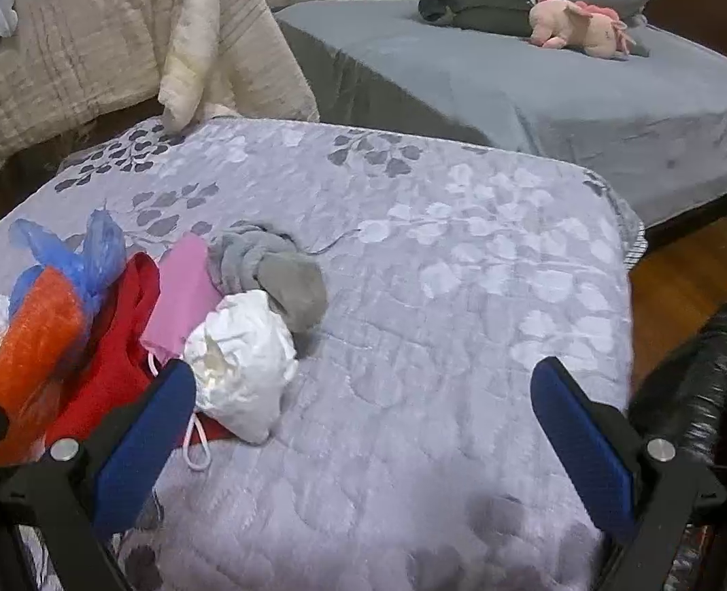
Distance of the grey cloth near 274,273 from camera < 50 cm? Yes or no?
yes
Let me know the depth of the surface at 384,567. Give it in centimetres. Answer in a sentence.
From where the picture was taken, the surface at 384,567 is about 13.3 cm away.
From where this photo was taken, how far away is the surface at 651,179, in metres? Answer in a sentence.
The distance between the lens and the surface at 651,179 is 0.720 m.
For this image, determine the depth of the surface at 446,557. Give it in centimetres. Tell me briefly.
The surface at 446,557 sits 13.3 cm from the camera.
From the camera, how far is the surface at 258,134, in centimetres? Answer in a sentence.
From the viewpoint of this photo, the surface at 258,134 is 39.2 cm away.
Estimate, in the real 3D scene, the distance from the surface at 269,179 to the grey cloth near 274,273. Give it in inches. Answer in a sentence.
The vector from the surface at 269,179 to the grey cloth near 274,273 has a length of 6.9 in.
